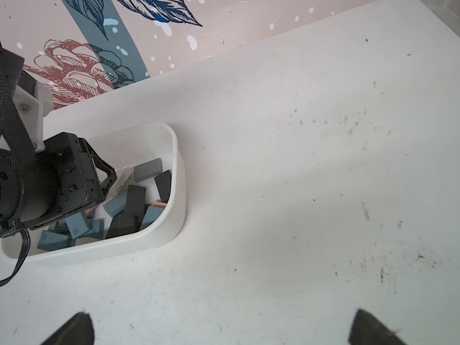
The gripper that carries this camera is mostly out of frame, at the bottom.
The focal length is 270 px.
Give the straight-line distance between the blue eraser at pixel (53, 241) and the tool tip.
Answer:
That's about 14.6 in.
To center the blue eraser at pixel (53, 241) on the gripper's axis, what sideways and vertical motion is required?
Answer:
It's 9.4 in to the left and 6.3 in down in the gripper's frame.
